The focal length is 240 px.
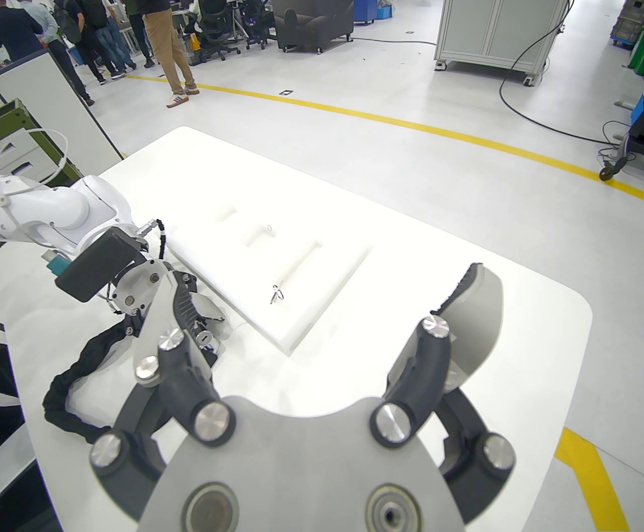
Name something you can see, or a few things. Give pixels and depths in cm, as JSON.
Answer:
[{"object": "key", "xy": [276, 293], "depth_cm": 29.5}]

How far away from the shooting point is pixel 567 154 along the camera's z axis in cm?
136.8

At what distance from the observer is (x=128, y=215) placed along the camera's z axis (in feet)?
1.102

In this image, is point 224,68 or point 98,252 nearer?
point 98,252

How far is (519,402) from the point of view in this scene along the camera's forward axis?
9.14 inches

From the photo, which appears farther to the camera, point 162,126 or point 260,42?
point 260,42

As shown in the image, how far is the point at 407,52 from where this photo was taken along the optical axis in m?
2.837

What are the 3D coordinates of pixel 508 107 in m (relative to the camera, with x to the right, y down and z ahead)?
(1.582, -1.201, 1.792)

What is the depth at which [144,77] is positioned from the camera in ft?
12.494

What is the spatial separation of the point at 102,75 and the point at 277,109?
4528 millimetres

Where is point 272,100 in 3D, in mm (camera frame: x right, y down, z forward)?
(-402, -1597, 2415)

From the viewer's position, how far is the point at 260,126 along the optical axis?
6.823ft

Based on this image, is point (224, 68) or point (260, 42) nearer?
point (224, 68)

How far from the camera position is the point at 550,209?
1.133 meters

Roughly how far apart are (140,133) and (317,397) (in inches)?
121.48

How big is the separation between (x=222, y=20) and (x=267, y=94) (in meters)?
2.959

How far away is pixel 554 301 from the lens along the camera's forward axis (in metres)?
0.284

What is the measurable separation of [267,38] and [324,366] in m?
5.665
